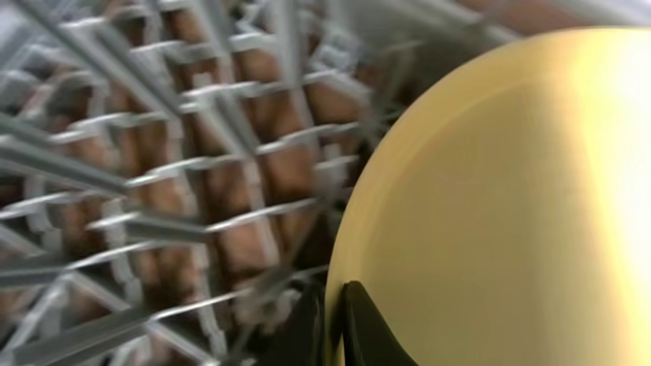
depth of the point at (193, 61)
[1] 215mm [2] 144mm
1
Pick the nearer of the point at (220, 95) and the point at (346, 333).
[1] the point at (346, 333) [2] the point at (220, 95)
1
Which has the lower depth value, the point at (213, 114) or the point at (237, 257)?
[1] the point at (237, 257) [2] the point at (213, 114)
2
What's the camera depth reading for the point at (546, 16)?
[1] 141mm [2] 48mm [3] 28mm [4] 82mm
1
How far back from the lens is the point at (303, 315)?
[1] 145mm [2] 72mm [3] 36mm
2
